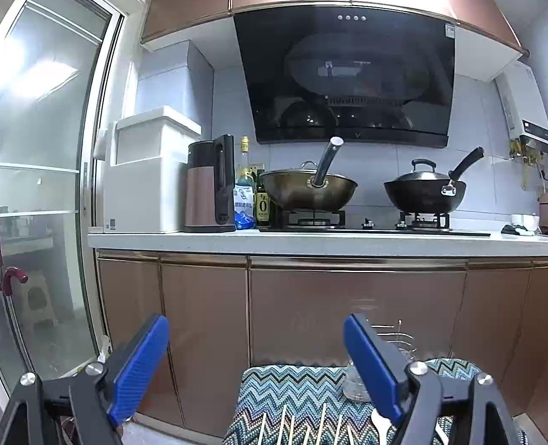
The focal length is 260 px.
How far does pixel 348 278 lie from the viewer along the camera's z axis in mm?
571

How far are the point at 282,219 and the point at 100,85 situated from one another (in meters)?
1.01

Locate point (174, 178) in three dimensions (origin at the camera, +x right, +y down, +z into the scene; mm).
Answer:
(-282, -130, 700)

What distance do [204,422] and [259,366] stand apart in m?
0.35

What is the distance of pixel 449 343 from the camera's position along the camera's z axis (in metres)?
0.53

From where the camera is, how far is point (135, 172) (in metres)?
0.66

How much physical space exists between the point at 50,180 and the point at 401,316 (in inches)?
47.47

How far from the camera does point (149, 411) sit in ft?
2.31

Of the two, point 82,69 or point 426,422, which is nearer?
point 426,422

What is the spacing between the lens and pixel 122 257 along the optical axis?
26.75 inches

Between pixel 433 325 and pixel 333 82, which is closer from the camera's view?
pixel 433 325

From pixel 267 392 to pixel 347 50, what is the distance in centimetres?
107.6

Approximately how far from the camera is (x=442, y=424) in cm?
30.3

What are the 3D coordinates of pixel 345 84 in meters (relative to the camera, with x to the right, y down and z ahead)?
(0.253, -0.483, 0.793)

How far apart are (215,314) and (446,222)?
857 millimetres

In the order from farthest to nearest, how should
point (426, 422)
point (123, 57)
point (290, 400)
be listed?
1. point (123, 57)
2. point (290, 400)
3. point (426, 422)

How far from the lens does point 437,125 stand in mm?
933

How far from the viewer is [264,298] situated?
0.61m

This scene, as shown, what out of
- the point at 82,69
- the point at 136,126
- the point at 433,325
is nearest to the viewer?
the point at 433,325

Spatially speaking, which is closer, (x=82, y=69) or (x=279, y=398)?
(x=279, y=398)

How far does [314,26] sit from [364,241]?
0.80m

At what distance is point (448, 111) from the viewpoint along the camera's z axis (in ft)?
2.84

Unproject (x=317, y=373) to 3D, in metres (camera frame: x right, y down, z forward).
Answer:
(0.113, 0.367, 0.553)
